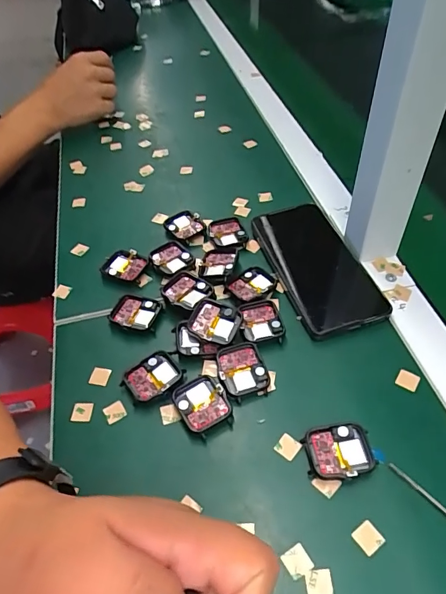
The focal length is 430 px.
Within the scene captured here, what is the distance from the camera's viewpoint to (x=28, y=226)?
783 mm

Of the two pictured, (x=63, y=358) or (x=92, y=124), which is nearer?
(x=63, y=358)

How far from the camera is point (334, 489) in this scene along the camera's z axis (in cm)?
29.4

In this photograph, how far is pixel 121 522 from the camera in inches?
6.69

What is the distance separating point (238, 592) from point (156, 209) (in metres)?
0.418

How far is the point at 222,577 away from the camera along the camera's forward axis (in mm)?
170

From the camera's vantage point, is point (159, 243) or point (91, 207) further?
point (91, 207)

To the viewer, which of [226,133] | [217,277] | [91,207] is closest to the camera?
[217,277]

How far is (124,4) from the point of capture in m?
0.856

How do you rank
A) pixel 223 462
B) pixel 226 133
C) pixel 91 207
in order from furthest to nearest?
pixel 226 133
pixel 91 207
pixel 223 462

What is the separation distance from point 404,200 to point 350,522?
0.868ft

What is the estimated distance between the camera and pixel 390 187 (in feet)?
1.197

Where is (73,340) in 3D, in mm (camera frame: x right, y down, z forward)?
(-136, 40, 394)

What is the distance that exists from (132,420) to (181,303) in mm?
111

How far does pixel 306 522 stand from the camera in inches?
11.10

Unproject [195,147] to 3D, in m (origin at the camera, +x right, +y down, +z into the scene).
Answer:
(-0.043, -0.231, 0.664)

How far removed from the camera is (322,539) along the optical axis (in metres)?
0.275

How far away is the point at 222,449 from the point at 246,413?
34 millimetres

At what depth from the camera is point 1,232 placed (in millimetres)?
765

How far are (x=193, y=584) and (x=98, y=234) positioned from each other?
1.280 feet

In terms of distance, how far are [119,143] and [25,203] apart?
0.274 m

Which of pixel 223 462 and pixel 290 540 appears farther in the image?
pixel 223 462

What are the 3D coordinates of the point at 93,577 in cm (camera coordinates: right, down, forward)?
(-4.5, 9.8, 15.0)
